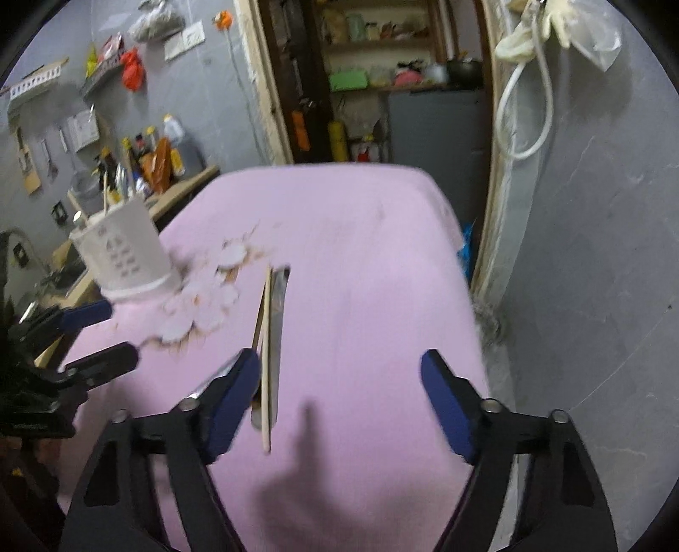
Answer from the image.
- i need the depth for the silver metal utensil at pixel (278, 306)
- 0.229 metres
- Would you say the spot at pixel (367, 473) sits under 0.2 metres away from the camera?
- Yep
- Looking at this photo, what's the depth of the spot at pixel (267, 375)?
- 0.177 metres
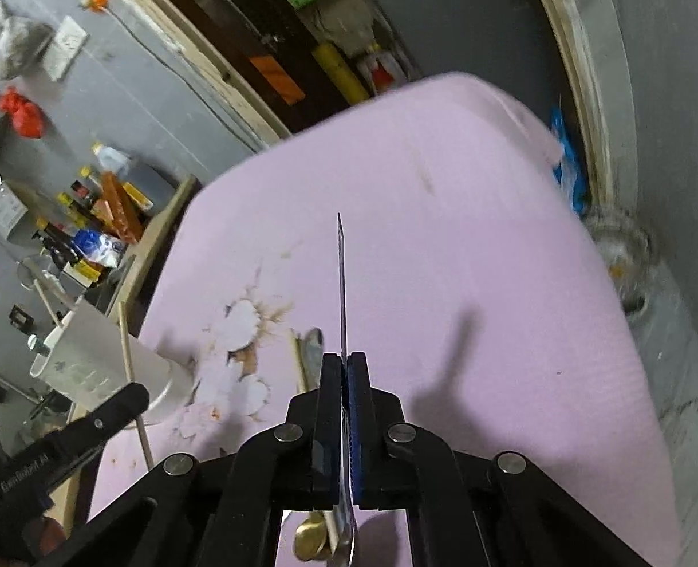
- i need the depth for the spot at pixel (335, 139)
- 0.390 metres
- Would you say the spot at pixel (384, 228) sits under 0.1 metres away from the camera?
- Nope
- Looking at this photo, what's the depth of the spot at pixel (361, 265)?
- 0.245 metres
